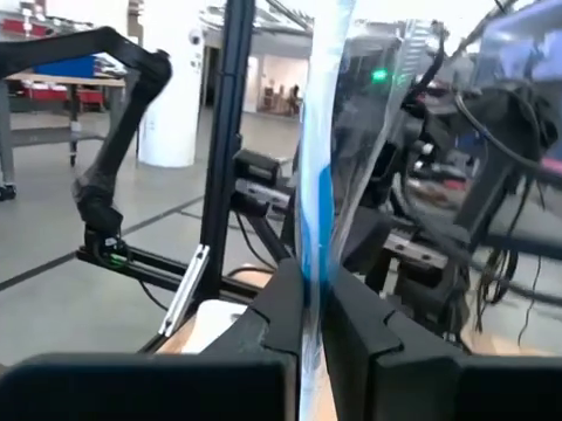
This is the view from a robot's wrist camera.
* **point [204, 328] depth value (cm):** 52.6
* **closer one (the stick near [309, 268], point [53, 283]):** stick near [309, 268]
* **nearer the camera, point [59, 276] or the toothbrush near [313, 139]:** toothbrush near [313, 139]
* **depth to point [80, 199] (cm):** 66.1
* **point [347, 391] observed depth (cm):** 7.3
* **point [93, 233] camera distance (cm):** 70.5
